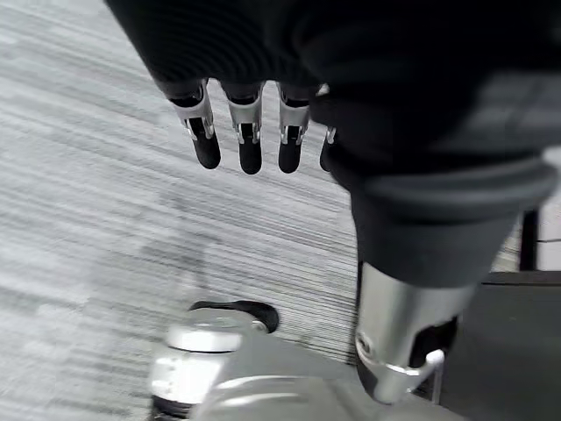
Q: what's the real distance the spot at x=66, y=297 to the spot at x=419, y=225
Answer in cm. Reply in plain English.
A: Around 63.6 cm.
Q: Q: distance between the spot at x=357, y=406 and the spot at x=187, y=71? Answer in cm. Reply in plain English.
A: roughly 18.8 cm
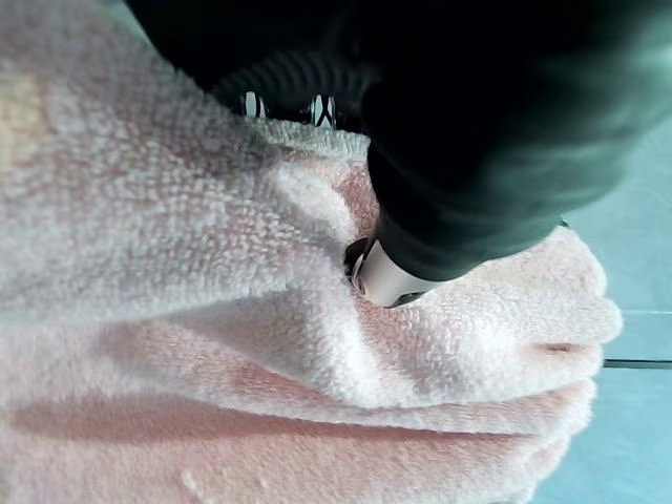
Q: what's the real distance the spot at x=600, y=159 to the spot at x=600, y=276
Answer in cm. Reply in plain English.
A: Around 7.5 cm.
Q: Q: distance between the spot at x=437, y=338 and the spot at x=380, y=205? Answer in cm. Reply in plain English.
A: roughly 4.7 cm
